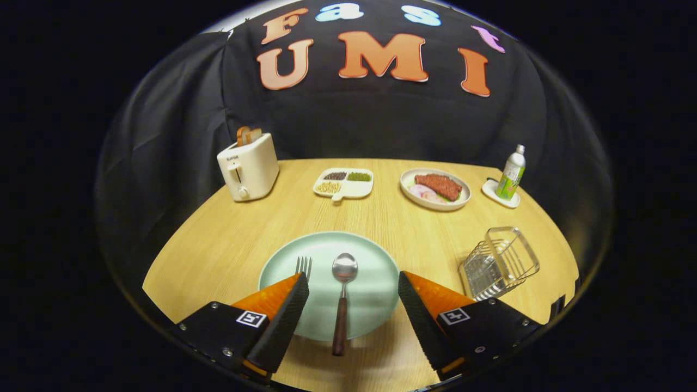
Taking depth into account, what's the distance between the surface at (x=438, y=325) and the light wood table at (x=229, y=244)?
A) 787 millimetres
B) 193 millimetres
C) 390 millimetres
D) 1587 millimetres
C) 390 millimetres
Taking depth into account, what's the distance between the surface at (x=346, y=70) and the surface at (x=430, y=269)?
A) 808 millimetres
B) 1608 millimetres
A) 808 millimetres
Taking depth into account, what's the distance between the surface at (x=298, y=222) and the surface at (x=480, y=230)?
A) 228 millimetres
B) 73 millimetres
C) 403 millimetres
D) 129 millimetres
C) 403 millimetres
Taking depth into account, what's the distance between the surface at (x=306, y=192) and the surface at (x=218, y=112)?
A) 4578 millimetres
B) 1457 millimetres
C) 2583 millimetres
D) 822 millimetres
D) 822 millimetres
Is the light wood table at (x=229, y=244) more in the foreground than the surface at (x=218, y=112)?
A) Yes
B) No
A) Yes
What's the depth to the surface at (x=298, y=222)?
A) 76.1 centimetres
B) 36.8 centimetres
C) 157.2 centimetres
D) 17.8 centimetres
B) 36.8 centimetres
